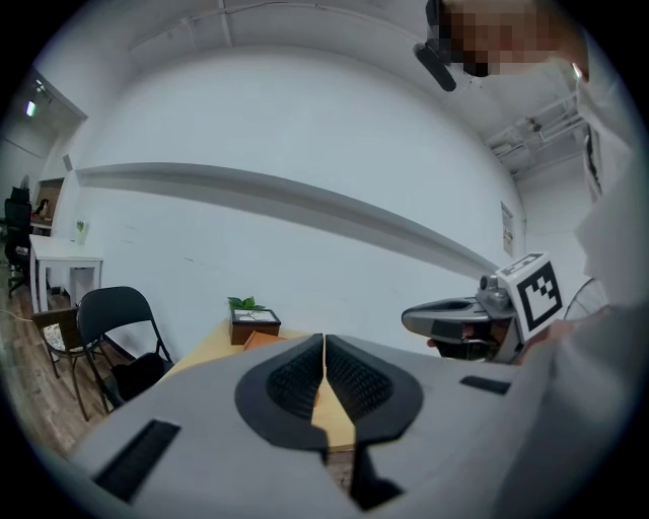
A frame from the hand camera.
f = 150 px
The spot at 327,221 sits 85.7 centimeters from the camera.
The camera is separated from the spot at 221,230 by 76.0 centimeters.
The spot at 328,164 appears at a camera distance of 70.1 centimeters.
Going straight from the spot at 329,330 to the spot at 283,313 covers 28.9 centimeters.
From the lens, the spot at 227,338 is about 56.1 centimeters away.
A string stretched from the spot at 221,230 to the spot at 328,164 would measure 67.9 centimeters.
